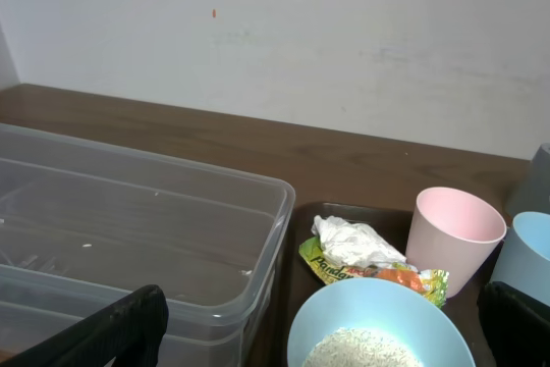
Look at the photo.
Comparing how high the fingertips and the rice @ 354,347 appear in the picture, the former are higher.
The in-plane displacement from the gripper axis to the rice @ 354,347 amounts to 2.3cm to the right and 14.1cm down.
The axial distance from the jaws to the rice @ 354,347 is 9.3cm.
